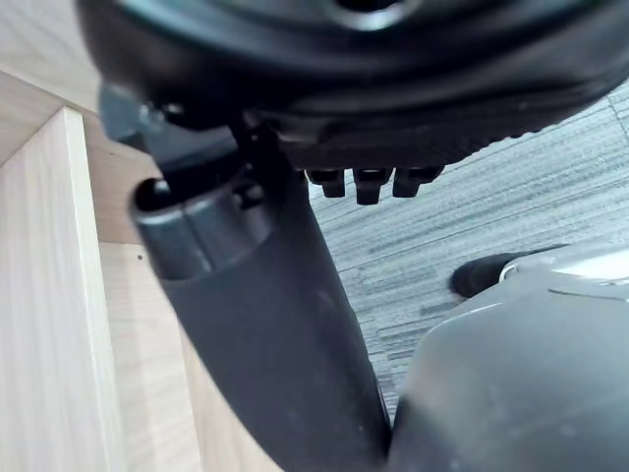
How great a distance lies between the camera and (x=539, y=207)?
20.58 inches

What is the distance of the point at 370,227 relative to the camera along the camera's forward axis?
64.2 centimetres

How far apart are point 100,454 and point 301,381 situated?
0.997 ft

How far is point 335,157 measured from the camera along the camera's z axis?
0.064m

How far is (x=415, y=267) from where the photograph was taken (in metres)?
0.597

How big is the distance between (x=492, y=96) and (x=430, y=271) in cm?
57.7

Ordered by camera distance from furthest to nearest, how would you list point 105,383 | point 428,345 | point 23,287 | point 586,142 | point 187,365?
point 187,365 → point 586,142 → point 23,287 → point 105,383 → point 428,345

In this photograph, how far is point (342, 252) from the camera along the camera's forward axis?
26.11 inches

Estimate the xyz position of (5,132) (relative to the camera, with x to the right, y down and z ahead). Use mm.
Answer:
(-327, -110, 300)

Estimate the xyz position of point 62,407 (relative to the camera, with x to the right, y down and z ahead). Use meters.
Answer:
(-0.237, 0.155, 0.268)

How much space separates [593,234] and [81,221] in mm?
714

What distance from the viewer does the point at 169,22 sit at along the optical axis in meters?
0.035

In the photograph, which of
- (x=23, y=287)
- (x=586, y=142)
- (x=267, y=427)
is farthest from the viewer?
(x=586, y=142)

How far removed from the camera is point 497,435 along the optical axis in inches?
2.41

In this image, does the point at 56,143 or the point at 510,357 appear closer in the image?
the point at 510,357

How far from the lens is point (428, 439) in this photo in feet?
0.226

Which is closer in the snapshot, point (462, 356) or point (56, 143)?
point (462, 356)

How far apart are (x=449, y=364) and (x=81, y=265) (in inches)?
12.88

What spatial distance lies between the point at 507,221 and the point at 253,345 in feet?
1.972

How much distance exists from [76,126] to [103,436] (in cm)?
30.1

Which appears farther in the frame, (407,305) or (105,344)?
(407,305)

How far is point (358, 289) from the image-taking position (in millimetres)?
641

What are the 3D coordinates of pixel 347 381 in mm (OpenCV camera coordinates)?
(6, 32, 67)
